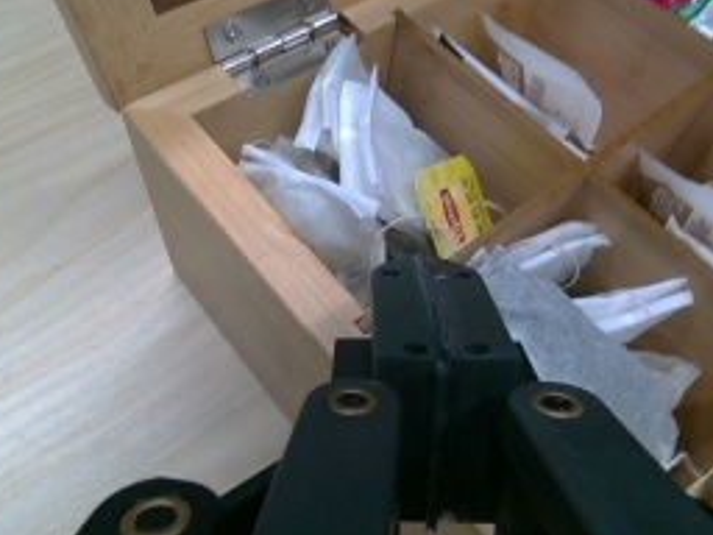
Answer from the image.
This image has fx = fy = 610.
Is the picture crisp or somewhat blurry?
Somewhat blurry
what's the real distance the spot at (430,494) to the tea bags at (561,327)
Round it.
4 cm
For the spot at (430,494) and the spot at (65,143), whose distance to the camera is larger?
the spot at (65,143)
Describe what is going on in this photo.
A black gripper reaches into an open wooden box with several compartments. The compartments hold white tea bags and paper packets, and one bag has a yellow tag. The box sits on a pale surface with a wood grain.
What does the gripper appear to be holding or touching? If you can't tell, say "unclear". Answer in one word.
Unclear
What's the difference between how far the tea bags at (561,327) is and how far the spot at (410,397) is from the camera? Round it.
3 cm
